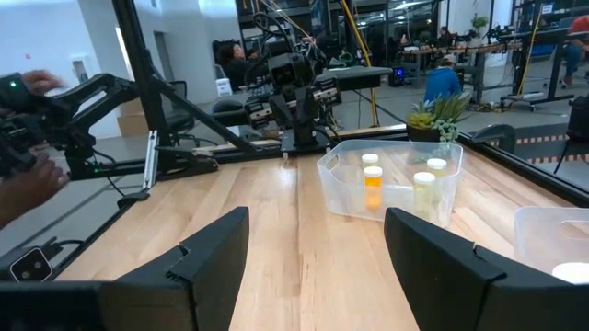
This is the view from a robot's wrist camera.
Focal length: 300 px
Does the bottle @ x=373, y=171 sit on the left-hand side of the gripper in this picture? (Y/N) N
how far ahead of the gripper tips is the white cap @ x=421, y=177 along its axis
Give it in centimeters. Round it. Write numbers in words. twenty-eight centimetres
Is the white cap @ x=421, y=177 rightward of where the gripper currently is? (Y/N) Y
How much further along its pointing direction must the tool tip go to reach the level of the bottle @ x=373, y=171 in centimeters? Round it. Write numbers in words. thirty-two centimetres
